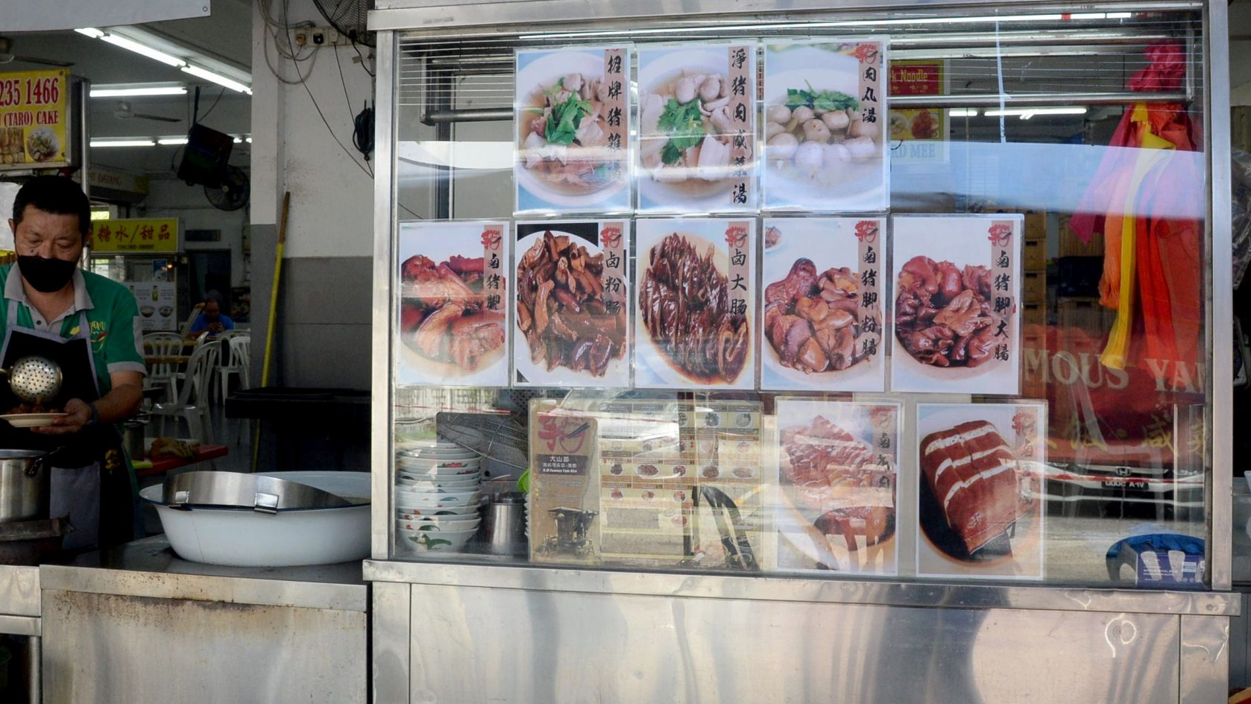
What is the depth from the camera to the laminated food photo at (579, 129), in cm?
249.8
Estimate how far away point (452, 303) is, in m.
2.516
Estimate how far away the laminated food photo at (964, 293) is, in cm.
232.2
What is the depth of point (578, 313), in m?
2.477
